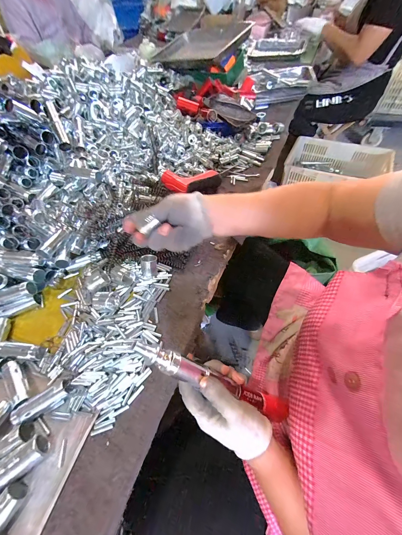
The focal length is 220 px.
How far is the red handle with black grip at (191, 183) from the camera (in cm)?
48.9
